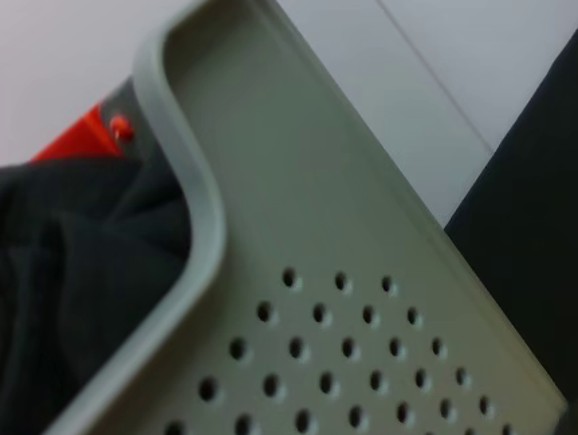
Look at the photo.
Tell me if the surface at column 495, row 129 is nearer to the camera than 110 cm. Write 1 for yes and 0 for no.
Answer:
1
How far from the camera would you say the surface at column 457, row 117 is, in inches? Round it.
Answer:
22
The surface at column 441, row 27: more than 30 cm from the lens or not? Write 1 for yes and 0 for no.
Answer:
1
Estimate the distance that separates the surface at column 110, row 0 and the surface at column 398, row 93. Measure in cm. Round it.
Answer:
19
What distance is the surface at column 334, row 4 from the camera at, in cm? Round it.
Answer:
52
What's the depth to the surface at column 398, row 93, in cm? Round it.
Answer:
53
